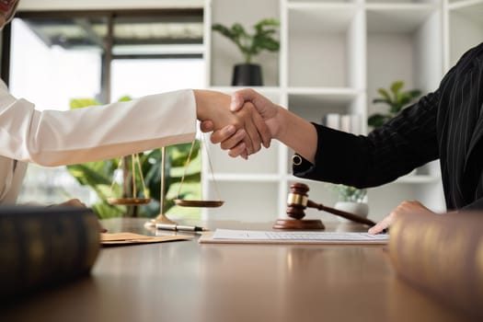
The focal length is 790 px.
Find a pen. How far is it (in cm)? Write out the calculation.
Location: (179, 227)
Edge pixels: (156, 225), (205, 229)
Size in the image = √((205 − 156)² + (229 − 225)²) = 49 px
Real size ≈ 8.4 cm
Distance = focal length × real size / size in the image = 790 × 8.4 / 49 = 135.4 cm
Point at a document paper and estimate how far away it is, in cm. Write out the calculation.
Location: (292, 236)
Edge pixels: (201, 238), (387, 238)
Size in the image = 387 − 201 = 186 px
Real size ≈ 28.6 cm
Distance = focal length × real size / size in the image = 790 × 28.6 / 186 = 121.5 cm
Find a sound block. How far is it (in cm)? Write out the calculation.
Location: (299, 224)
Edge pixels: (273, 224), (323, 224)
Size in the image = 323 − 273 = 50 px
Real size ≈ 9.4 cm
Distance = focal length × real size / size in the image = 790 × 9.4 / 50 = 148.5 cm
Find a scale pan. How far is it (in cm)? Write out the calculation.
Location: (199, 203)
Edge pixels: (175, 202), (223, 203)
Size in the image = √((223 − 175)² + (203 − 202)²) = 48 px
Real size ≈ 9.4 cm
Distance = focal length × real size / size in the image = 790 × 9.4 / 48 = 154.7 cm
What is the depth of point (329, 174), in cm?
157.7
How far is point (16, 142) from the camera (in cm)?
130.4
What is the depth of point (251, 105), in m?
1.628
